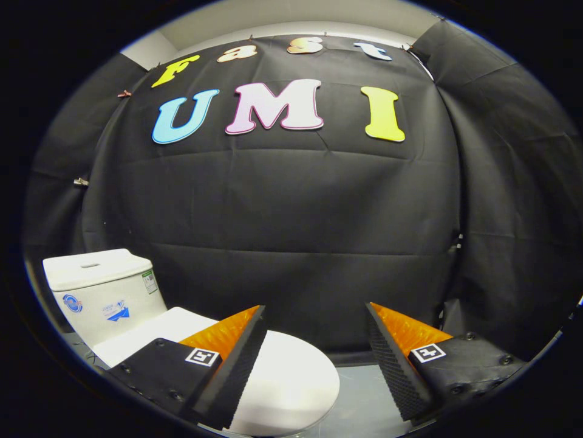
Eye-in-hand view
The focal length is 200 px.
please estimate depth for point (452, 269)
Report lengths in mm.
602
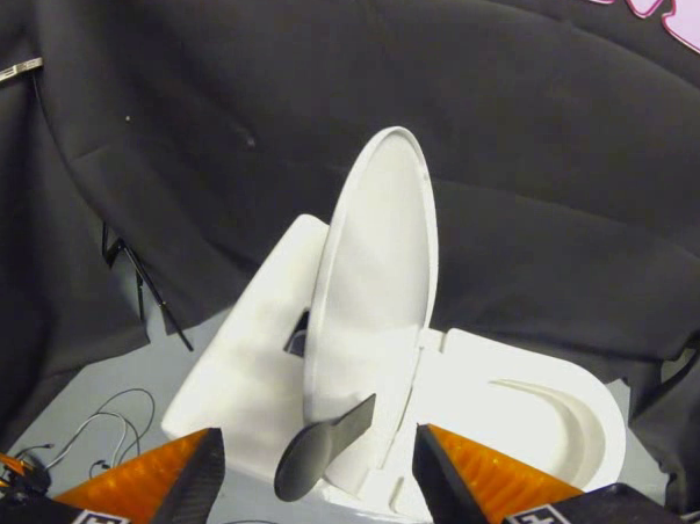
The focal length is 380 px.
please estimate depth for point (519, 296)
Report lengths in mm.
839
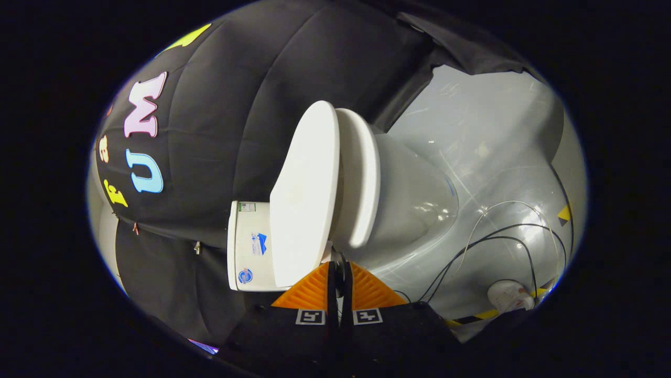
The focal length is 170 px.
please estimate depth for the black cloth wall at (251, 105)
Report lengths in mm.
487
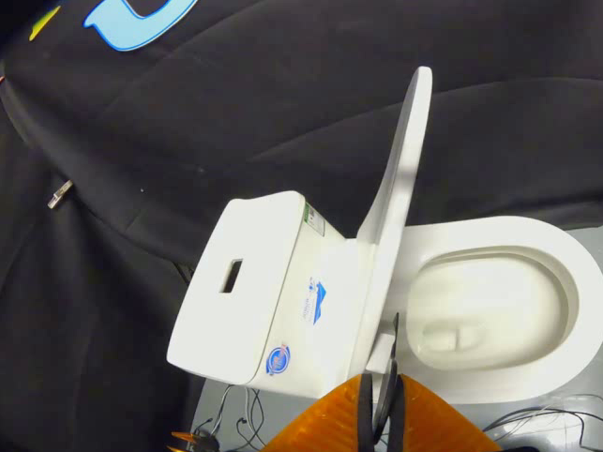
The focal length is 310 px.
please estimate depth for the bowl at (490, 308)
Report lengths in mm.
537
